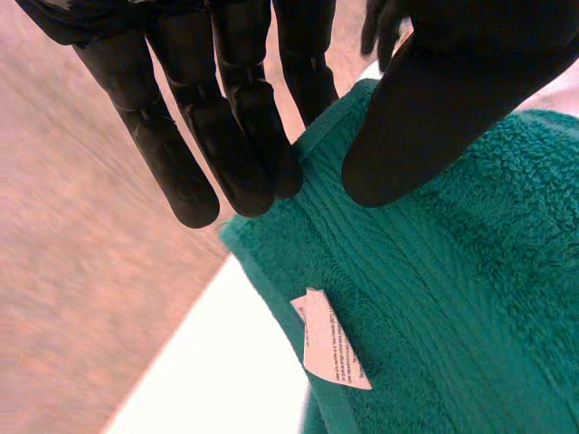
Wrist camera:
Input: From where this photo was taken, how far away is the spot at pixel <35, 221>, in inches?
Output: Depth: 21.5 inches.
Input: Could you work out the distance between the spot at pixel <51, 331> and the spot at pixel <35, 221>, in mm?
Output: Straight line: 174 millimeters.
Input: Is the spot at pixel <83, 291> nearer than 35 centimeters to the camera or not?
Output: No
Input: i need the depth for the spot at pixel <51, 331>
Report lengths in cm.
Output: 55.0 centimeters from the camera.
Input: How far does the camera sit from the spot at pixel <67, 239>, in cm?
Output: Estimated at 56.9 centimeters.
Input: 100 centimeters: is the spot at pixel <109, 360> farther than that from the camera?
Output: No
